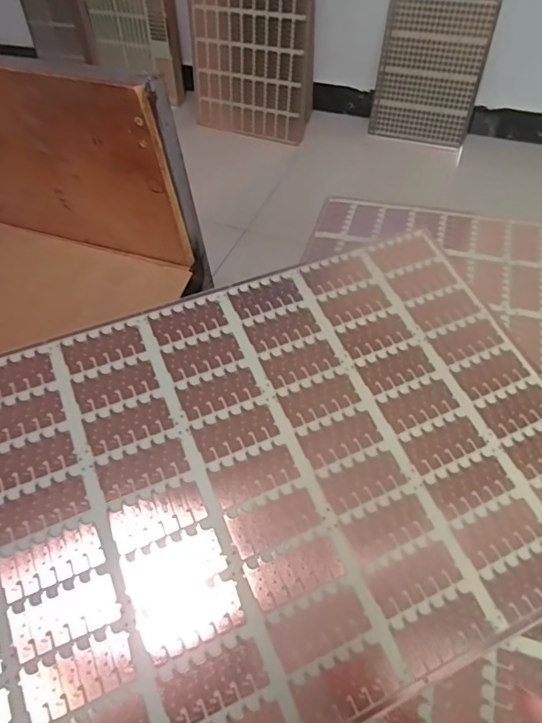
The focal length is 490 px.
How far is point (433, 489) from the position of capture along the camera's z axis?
0.446m

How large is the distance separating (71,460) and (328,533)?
0.767 ft

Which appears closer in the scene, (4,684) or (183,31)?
(4,684)

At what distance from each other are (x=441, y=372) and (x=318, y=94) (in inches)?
58.86

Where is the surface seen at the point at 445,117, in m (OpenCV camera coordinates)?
(0.534, -0.745, 1.477)

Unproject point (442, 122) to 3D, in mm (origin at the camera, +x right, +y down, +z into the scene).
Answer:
(528, -737, 1487)

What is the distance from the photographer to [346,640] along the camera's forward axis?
0.386 meters

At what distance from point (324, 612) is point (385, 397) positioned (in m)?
0.202

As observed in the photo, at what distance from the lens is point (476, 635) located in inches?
15.40

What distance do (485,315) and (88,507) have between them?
447 millimetres

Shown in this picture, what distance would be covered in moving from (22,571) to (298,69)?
1.495m

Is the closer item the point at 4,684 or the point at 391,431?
the point at 4,684

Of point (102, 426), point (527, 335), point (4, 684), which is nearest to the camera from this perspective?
point (4, 684)

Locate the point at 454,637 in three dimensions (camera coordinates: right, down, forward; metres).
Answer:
(0.145, 0.217, 0.391)

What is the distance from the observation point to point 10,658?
36.3 cm

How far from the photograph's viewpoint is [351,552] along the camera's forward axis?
16.35 inches

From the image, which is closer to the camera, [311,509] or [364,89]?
[311,509]

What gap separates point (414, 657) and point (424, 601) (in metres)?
0.041

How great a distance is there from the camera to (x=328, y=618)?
39.3 centimetres

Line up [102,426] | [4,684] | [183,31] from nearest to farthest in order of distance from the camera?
[4,684] → [102,426] → [183,31]

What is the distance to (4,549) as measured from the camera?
0.393 meters

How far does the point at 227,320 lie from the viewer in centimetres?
51.3

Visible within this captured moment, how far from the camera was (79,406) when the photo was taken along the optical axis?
454 mm
